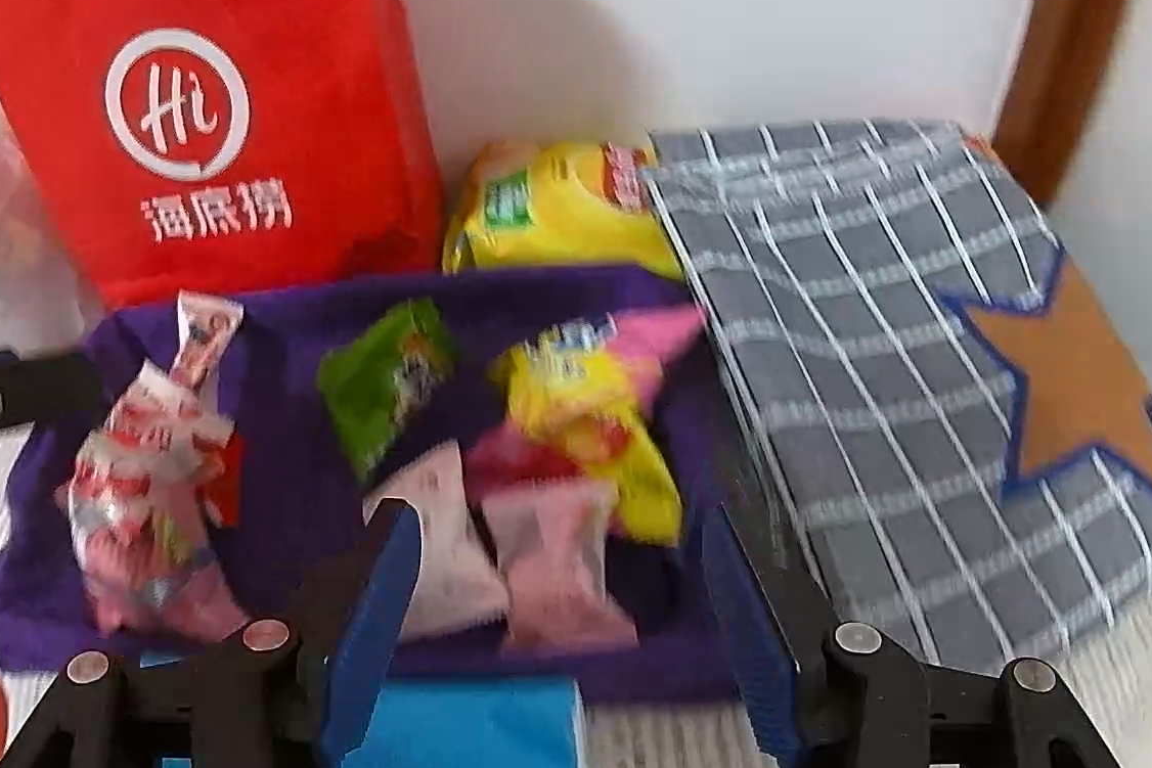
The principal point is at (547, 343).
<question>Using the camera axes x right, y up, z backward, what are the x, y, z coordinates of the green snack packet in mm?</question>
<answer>(-81, -11, -266)</answer>
